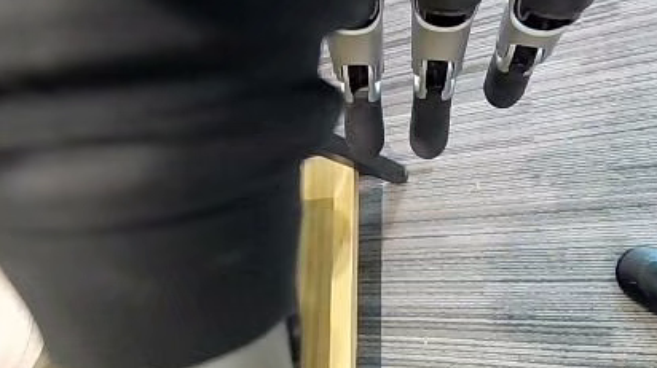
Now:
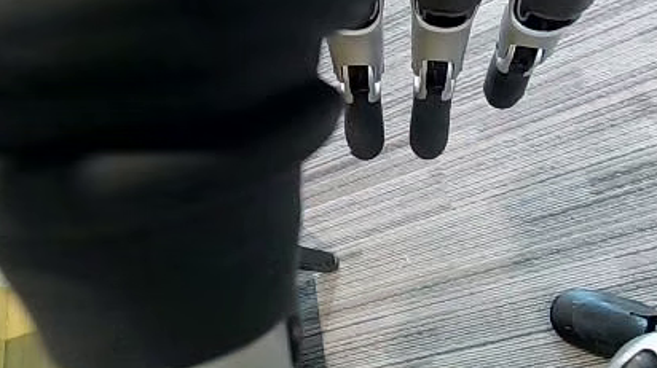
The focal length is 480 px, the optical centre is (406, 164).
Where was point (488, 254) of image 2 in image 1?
[563, 194]
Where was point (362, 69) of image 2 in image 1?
on the gripper
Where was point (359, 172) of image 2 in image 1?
hidden
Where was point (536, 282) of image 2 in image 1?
[609, 232]
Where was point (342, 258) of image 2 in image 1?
[412, 172]
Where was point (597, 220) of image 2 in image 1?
out of view
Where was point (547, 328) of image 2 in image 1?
[610, 279]
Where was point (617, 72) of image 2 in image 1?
out of view
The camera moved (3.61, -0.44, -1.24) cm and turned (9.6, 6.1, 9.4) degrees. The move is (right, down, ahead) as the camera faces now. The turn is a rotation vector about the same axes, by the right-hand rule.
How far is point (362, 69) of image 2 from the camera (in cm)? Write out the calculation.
Match in image 1: it moves with the camera, so can't triangulate
Depth by eye: about 13.9 cm
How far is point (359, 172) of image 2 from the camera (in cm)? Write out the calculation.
Match in image 1: hidden, so can't triangulate
Depth by eye: about 70.7 cm
